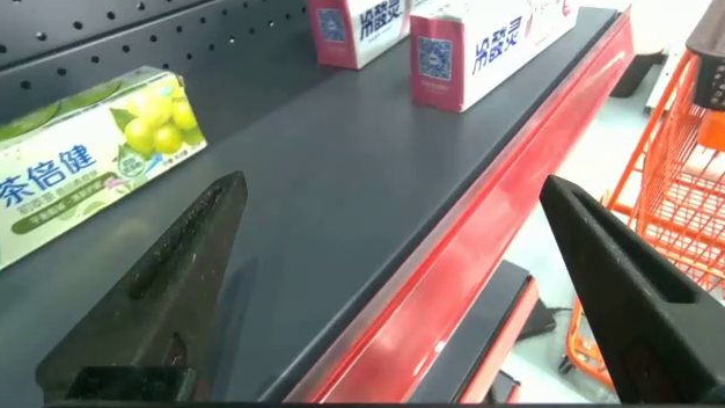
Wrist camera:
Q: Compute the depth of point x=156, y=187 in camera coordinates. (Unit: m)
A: 0.214 meters
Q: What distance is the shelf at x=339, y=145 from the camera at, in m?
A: 0.231 meters
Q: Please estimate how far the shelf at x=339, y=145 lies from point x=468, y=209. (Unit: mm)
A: 87 millimeters
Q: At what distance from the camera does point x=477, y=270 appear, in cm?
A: 20.0 centimeters
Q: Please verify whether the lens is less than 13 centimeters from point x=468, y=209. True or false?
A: false
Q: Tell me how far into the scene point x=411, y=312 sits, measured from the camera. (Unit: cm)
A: 16.6 centimeters
